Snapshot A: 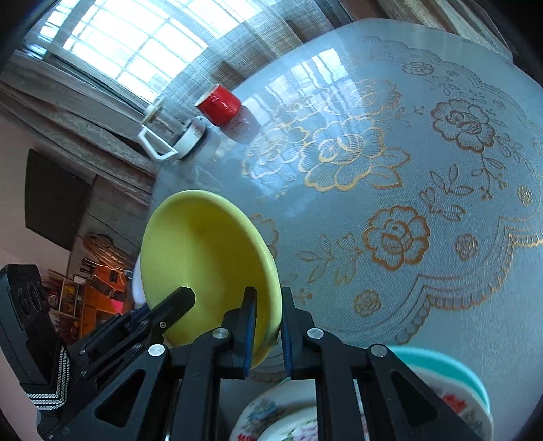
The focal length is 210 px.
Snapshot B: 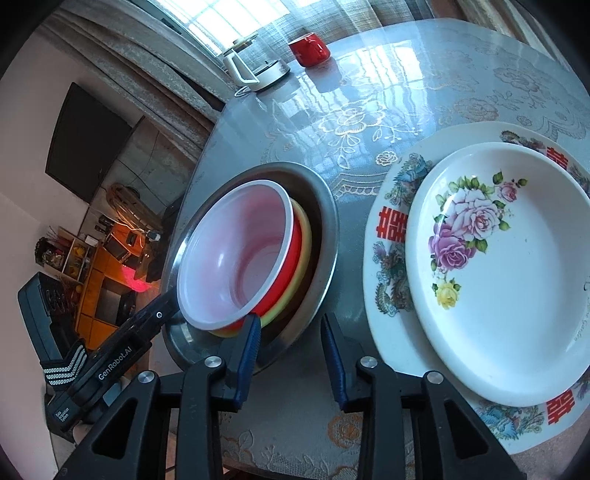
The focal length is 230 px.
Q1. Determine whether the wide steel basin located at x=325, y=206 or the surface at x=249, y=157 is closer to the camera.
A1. wide steel basin located at x=325, y=206

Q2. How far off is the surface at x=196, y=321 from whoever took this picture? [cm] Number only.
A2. 14.8

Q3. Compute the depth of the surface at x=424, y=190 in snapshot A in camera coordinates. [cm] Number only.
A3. 13.8

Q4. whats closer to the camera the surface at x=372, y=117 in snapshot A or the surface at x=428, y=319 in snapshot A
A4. surface at x=428, y=319 in snapshot A

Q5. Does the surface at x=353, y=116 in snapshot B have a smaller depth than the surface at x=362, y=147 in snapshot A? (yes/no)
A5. No.

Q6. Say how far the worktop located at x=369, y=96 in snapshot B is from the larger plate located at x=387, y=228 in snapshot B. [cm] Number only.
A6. 25.1

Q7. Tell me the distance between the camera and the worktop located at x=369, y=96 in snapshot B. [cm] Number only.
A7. 23.9

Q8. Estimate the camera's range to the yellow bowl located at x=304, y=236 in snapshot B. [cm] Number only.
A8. 13.7

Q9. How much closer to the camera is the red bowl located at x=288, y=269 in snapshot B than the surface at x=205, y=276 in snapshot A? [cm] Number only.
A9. 2.8

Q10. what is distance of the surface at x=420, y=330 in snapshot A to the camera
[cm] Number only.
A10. 10.5

